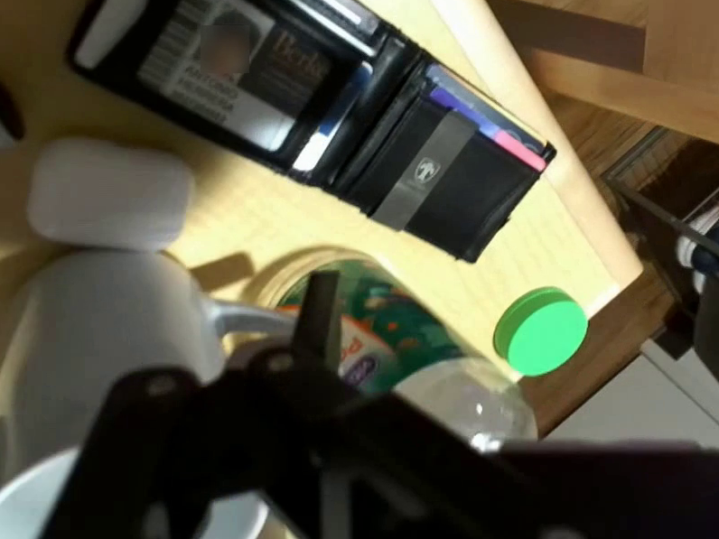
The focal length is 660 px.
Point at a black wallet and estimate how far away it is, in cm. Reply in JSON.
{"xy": [221, 35], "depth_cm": 26.0}
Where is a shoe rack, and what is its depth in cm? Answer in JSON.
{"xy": [671, 180], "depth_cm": 157.1}
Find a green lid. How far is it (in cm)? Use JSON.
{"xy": [543, 324], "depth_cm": 41.4}
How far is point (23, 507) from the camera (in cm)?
21.5
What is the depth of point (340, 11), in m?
0.28
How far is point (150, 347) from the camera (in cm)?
22.7
